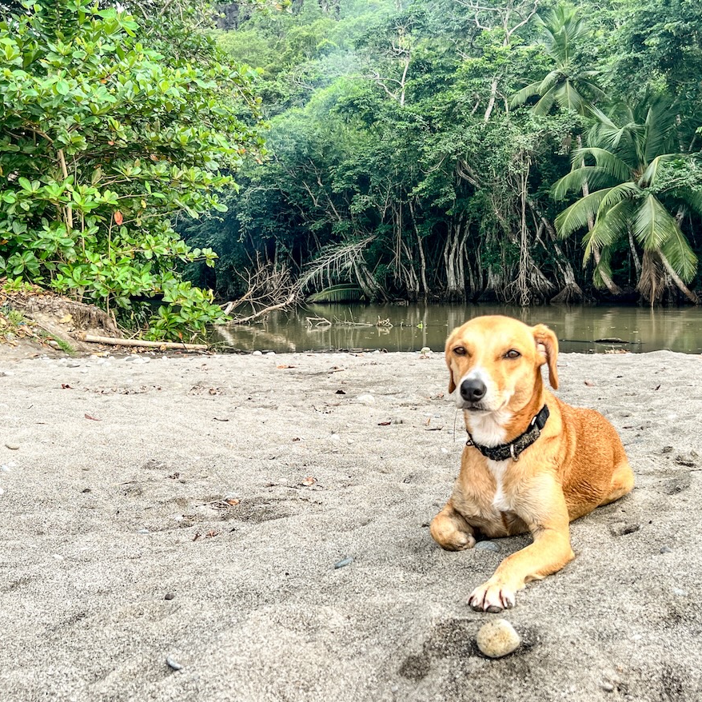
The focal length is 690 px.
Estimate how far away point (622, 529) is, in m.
2.707
